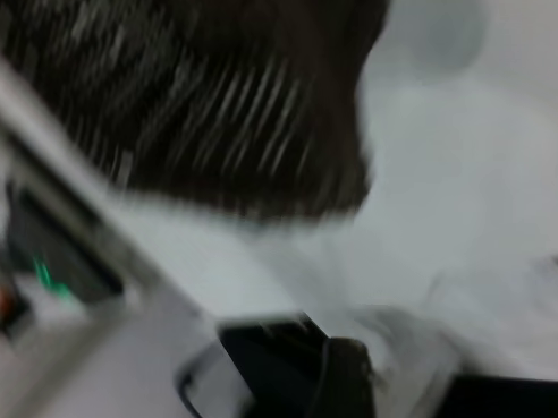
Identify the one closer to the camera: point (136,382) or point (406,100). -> point (406,100)
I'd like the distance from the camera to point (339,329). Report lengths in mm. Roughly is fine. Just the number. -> 629
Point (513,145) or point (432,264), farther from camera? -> point (432,264)
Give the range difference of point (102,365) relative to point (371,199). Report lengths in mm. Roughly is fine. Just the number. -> 1294
